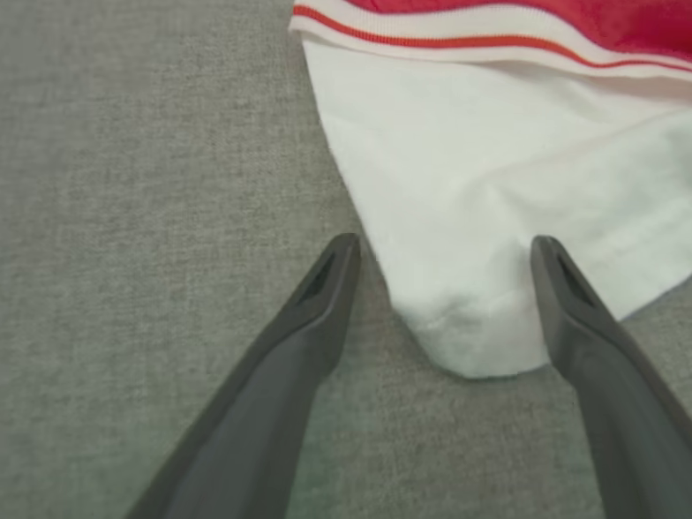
Q1. distance camera the spot at (467,124)
No need to be exact. Tell me briefly.
A1. 12cm, roughly.

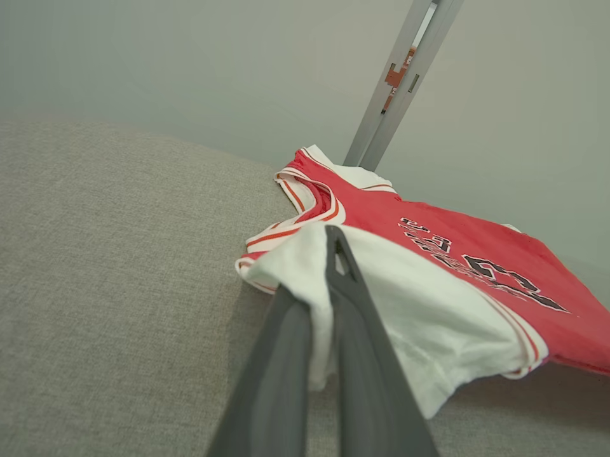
Q2. distance camera the spot at (591,280)
No need to be exact. Tell me briefly.
A2. 44cm, roughly.

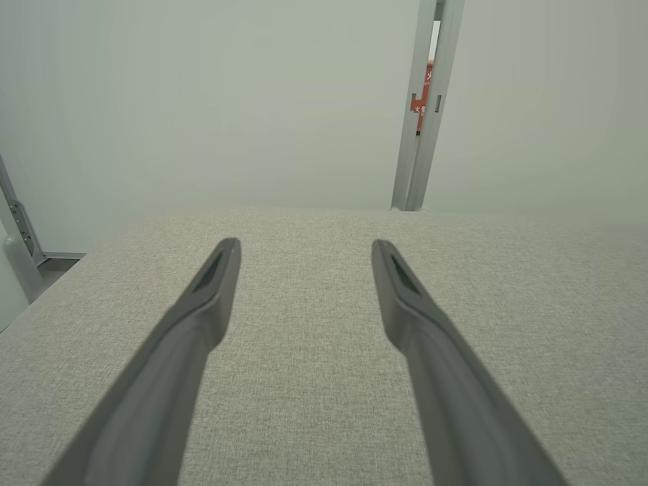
Q3. distance camera the spot at (607,330)
No need to be exact. Tell me briefly.
A3. 29cm, roughly.

